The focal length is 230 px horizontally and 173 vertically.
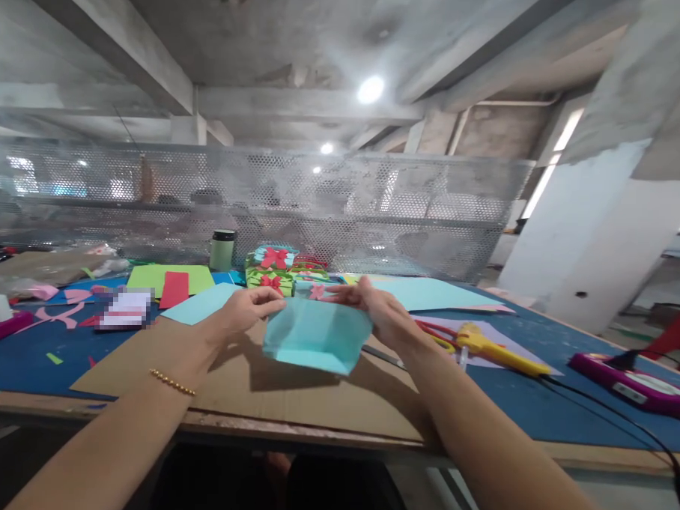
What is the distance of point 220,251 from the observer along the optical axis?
648 millimetres

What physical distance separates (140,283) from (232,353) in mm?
375

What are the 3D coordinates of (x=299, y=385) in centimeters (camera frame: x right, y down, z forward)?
(-5.2, 22.6, 30.2)

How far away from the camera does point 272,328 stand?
1.069 ft

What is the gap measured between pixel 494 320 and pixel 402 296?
19.2 cm

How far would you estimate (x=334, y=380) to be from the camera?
0.327 meters

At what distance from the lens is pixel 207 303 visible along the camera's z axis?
18.15 inches

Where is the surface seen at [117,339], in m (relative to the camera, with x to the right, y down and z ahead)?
(-0.365, 0.191, 0.299)

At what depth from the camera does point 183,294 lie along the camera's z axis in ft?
1.558

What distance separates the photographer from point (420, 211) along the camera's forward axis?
83.6 cm

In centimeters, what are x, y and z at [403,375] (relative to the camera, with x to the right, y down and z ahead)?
(8.4, 22.8, 37.2)

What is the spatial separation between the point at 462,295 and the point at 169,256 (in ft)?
3.123

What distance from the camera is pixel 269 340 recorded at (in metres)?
0.314

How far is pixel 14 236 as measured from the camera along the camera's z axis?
71.7cm

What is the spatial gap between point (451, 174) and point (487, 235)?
0.295 meters

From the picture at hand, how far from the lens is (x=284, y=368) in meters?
0.330
